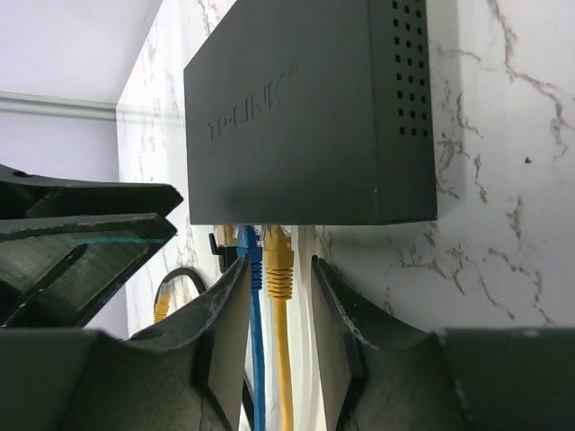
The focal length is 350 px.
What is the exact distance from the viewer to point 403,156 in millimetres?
96

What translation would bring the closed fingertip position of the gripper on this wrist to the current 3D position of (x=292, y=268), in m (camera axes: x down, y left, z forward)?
(0.003, -0.005, 0.007)

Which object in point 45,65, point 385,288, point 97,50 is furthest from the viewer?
point 45,65

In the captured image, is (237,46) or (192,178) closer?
(237,46)

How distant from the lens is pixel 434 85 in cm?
10.3

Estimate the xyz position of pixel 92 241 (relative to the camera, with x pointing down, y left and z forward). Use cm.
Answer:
(1.1, 8.1, 14.6)

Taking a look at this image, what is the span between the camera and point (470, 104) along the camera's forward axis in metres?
0.094

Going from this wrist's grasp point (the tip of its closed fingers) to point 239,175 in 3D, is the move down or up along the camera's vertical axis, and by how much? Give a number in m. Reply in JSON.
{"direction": "up", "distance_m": 0.039}

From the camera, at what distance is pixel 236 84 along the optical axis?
0.517 feet

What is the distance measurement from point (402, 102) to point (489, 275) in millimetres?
52

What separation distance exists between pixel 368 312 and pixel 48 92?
2.412ft

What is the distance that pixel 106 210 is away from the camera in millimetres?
184

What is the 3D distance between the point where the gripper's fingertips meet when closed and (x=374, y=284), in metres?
0.041

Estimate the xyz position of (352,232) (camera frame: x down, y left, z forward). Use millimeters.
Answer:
(6, -26, 135)

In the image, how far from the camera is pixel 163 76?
0.362 meters

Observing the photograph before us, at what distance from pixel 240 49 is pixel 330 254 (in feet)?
0.317

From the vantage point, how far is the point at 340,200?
4.05 inches

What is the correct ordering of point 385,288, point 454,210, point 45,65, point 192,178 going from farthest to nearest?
point 45,65
point 192,178
point 385,288
point 454,210

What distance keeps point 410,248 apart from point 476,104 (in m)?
0.046

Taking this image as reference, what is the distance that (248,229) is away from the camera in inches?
6.96

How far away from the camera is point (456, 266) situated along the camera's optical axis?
0.326 ft

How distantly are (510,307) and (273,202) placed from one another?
8.2 centimetres

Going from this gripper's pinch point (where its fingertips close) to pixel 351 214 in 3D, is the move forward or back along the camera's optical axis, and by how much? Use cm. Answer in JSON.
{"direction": "back", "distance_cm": 5.0}

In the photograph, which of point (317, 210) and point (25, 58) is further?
point (25, 58)

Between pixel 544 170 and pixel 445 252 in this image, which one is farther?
pixel 445 252

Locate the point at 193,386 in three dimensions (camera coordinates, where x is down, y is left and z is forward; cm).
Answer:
(2.7, 1.5, 5.6)

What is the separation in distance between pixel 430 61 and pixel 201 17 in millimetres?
218
